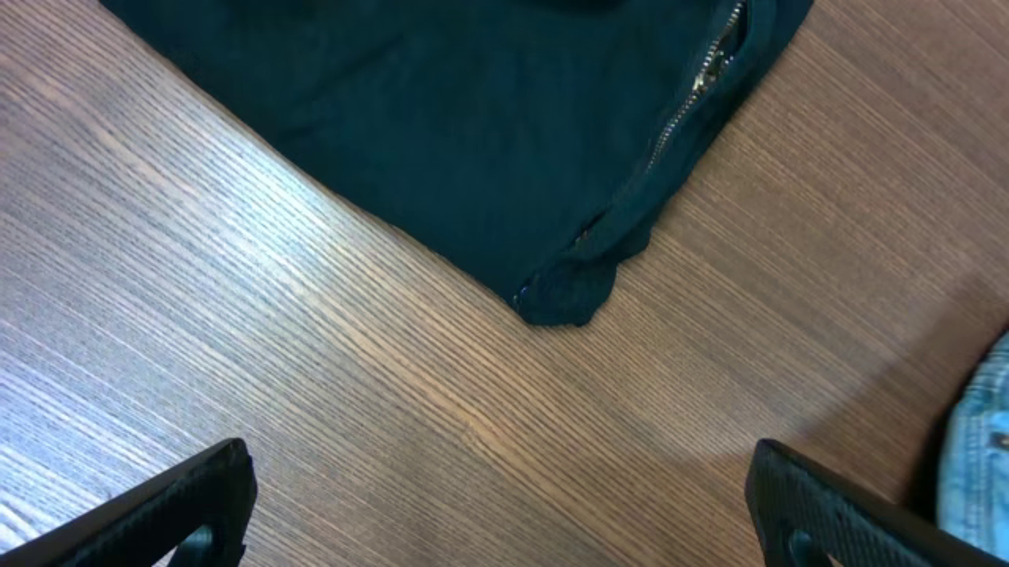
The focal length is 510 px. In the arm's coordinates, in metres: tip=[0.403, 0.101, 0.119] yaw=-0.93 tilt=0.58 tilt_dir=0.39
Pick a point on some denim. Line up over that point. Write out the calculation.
Denim: at (975, 451)
Spot straight below the gripper: (453, 393)
Gap right in the image ≈ 0.250 m
Gap up in the image ≈ -0.028 m
Image right, in the arm's axes = (cos(yaw), sin(yaw)) = (cos(-0.93), sin(-0.93)) = (0.598, -0.802)
Image up, in the arm's axes = (-sin(yaw), cos(yaw)) = (0.802, 0.598)
Move = gap right * image right + gap up * image up = 0.250 * (0.598, -0.802) + (-0.028) * (0.802, 0.598) = (0.127, -0.217) m
Target = tip + move = (0.403, 0.101) + (0.127, -0.217) = (0.530, -0.116) m
Distance to move = sqrt(0.127^2 + (-0.217)^2) = 0.251 m
Lined up before the move (within 0.02 m)? 0.251 >= 0.02, so no
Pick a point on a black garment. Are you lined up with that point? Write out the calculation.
Black garment: at (478, 112)
Spot straight below the gripper: (453, 393)
Gap right in the image ≈ 0.005 m
Gap up in the image ≈ 0.110 m
Image right, in the arm's axes = (cos(yaw), sin(yaw)) = (cos(-0.93), sin(-0.93)) = (0.598, -0.802)
Image up, in the arm's axes = (-sin(yaw), cos(yaw)) = (0.802, 0.598)
Move = gap right * image right + gap up * image up = 0.005 * (0.598, -0.802) + 0.110 * (0.802, 0.598) = (0.091, 0.062) m
Target = tip + move = (0.403, 0.101) + (0.091, 0.062) = (0.494, 0.163) m
Distance to move = sqrt(0.091^2 + 0.062^2) = 0.110 m
Lined up (within 0.02 m)? 0.110 >= 0.02, so no
